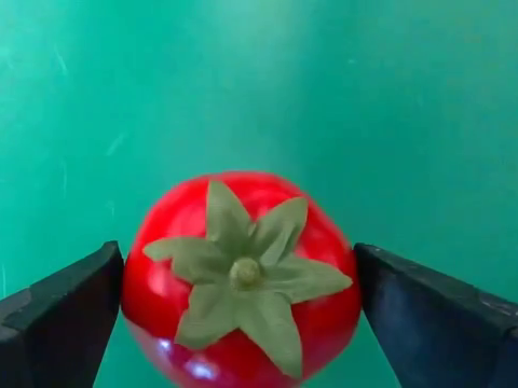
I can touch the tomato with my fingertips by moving 7 millimeters to the left, 0 millimeters down and 37 millimeters back.
